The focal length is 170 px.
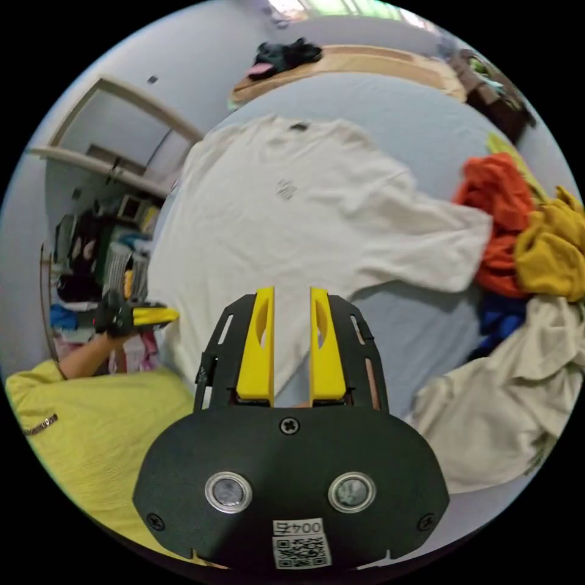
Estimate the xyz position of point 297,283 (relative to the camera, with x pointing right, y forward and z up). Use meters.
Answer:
(0.005, 0.290, 0.025)

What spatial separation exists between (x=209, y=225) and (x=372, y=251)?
38.4 cm

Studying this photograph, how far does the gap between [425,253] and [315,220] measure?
19.2cm

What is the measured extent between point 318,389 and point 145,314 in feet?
1.545

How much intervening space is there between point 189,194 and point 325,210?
464 millimetres

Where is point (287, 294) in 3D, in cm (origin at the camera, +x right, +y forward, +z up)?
(-1.2, 29.6, 0.5)

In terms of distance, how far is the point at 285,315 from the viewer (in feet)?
0.968

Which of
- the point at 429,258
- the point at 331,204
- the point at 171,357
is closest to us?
the point at 429,258

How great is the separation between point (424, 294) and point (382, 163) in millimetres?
249

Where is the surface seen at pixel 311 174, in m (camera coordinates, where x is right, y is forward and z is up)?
(0.035, 0.289, 0.246)

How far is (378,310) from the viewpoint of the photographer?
0.244 m

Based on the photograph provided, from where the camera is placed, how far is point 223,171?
1.252ft

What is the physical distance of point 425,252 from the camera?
0.680 ft

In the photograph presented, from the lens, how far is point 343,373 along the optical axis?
6.7cm

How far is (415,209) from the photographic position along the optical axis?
0.720ft

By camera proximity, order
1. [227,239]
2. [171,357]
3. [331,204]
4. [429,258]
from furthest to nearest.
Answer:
[171,357]
[227,239]
[331,204]
[429,258]

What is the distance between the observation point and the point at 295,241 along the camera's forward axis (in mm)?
295

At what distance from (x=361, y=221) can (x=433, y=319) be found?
0.196 metres

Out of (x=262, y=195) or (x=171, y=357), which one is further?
(x=171, y=357)

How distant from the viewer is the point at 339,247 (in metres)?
0.266

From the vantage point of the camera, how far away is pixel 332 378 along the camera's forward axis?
0.213 ft

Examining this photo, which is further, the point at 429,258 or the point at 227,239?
the point at 227,239

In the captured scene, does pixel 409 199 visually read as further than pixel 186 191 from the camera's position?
No
